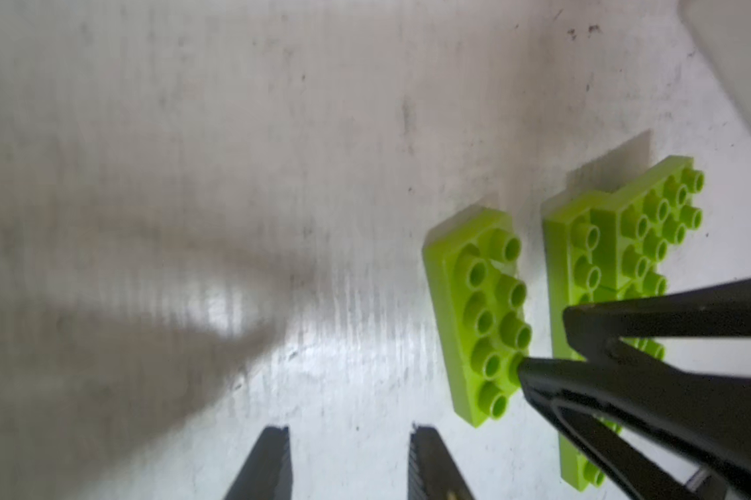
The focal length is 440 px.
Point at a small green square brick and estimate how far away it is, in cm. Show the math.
Pixel: (469, 259)
Opposite edges: (466, 221), (504, 412)
Span in pixels = sqrt((504 - 466)^2 + (412 - 221)^2) = 195 px
Physical span: about 6.3 cm
Depth = focal length * physical span / span in pixels = 440 * 6.3 / 195 = 14.2 cm
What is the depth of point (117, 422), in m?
0.094
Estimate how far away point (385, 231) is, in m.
0.127
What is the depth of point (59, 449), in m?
0.089
